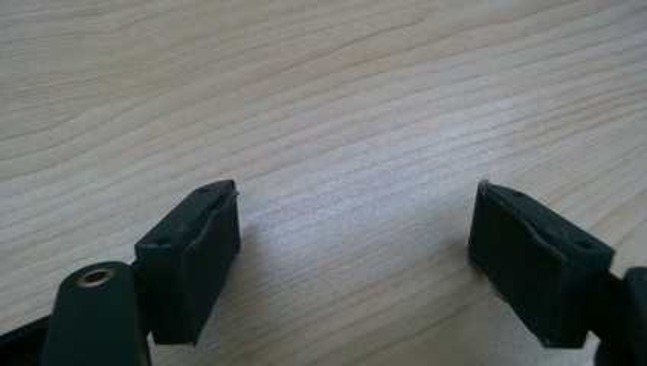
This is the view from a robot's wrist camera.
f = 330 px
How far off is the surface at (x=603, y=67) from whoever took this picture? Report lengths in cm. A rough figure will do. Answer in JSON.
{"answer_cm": 15}

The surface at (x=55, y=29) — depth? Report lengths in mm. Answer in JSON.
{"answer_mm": 157}

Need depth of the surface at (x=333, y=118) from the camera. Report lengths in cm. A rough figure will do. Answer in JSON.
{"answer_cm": 14}

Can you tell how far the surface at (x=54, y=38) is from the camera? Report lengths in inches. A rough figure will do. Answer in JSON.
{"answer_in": 6}

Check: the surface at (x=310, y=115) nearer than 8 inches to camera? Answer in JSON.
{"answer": true}

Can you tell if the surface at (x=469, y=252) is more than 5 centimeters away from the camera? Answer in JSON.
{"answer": true}

